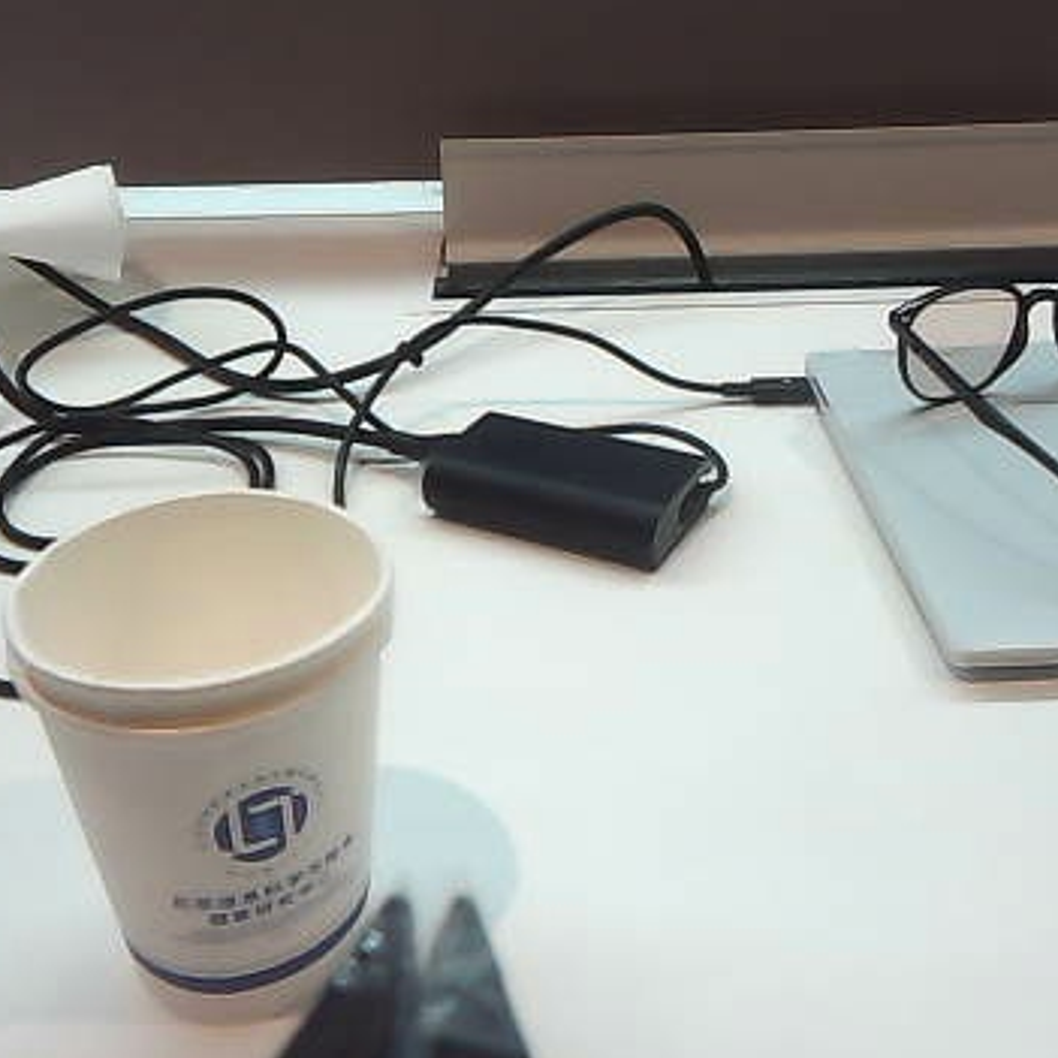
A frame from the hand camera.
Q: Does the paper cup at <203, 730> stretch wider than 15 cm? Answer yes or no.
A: no
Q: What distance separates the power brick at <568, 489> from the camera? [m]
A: 0.456 m
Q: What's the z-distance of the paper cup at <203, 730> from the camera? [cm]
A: 24.7 cm
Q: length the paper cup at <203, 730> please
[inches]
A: 4.1 in
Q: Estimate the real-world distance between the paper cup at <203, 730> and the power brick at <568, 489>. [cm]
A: 22.1 cm
